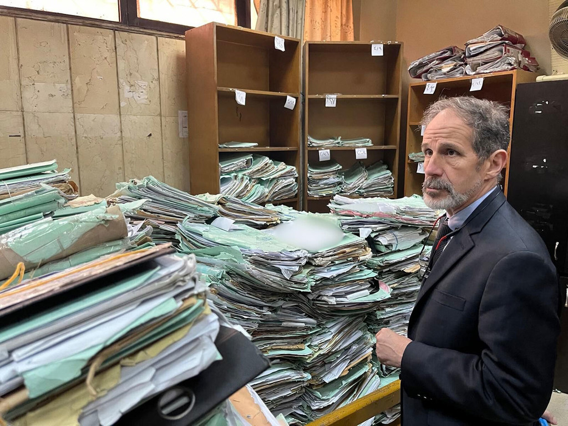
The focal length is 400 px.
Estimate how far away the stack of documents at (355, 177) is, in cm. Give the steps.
Edges: (363, 165), (341, 193)
True size ≈ 30.1 cm
Size in the image = sqrt((363 - 341)^2 + (193 - 165)^2) = 36 px
Depth = focal length * true size / size in the image = 400 * 30.1 / 36 = 334.4 cm
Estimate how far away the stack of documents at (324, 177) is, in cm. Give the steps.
Edges: (324, 162), (324, 197)
True size ≈ 29.1 cm
Size in the image = 197 - 162 = 35 px
Depth = focal length * true size / size in the image = 400 * 29.1 / 35 = 332.6 cm
